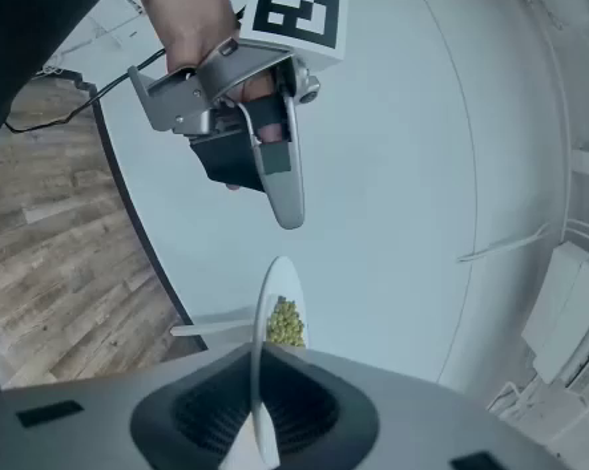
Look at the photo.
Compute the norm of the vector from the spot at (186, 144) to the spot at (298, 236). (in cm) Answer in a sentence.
My estimate is 79.7 centimetres.
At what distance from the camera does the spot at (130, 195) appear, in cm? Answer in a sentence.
It's roughly 100.7 centimetres from the lens.
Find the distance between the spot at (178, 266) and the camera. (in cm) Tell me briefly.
About 116.0 centimetres.
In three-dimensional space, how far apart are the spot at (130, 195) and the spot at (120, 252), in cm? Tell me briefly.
Best guess: 37.3 centimetres.
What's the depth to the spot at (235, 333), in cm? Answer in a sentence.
Its depth is about 129.6 centimetres.
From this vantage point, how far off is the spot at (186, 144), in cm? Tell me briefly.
93.6 centimetres or so.
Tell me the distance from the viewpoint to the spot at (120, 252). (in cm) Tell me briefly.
Somewhere near 92.6 centimetres.
